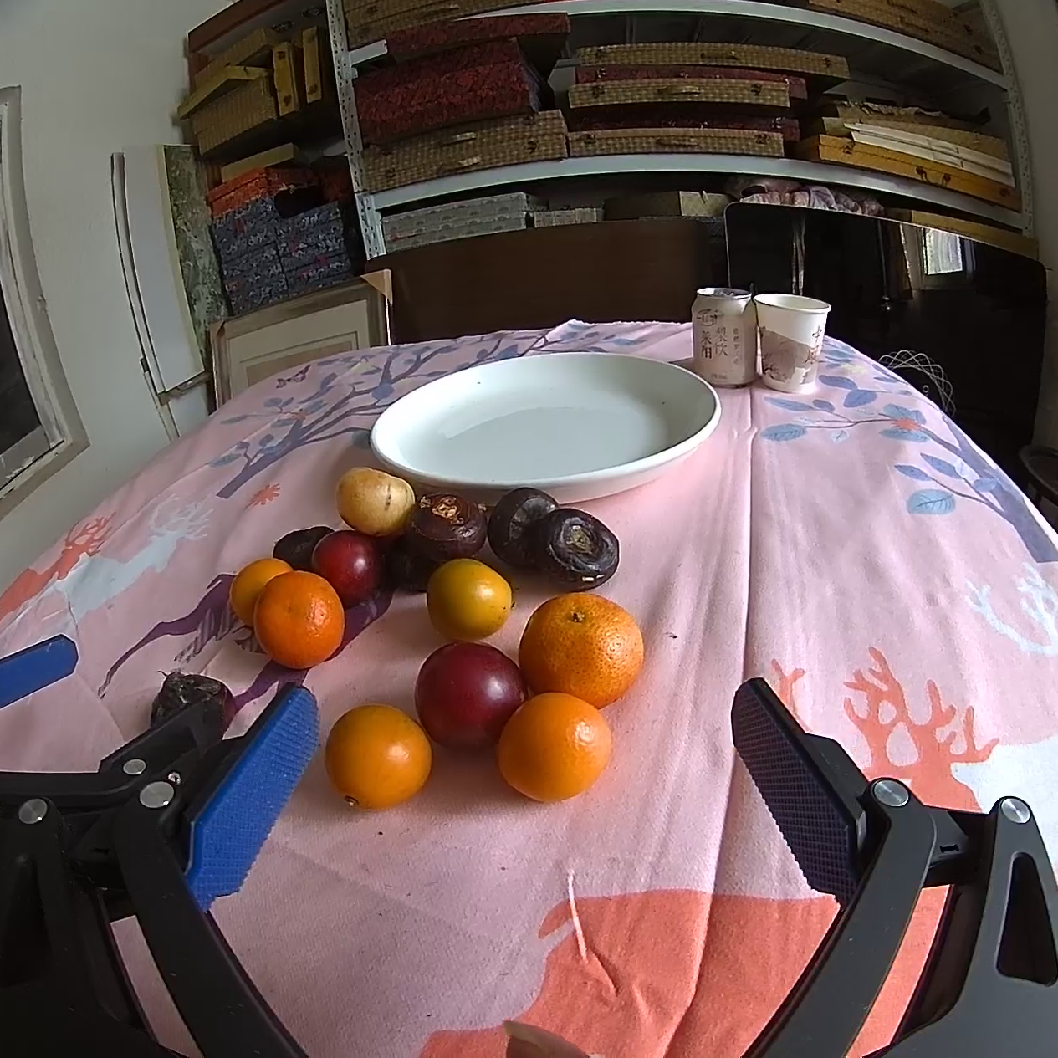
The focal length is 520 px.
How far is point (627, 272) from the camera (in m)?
1.110
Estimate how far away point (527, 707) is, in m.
0.161
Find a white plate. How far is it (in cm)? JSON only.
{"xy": [573, 425], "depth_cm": 39.9}
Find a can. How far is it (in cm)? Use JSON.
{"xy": [722, 324], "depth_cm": 42.0}
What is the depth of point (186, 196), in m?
1.112
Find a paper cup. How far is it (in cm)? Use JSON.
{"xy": [791, 324], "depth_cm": 38.1}
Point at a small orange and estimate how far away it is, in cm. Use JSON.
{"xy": [582, 644], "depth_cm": 17.5}
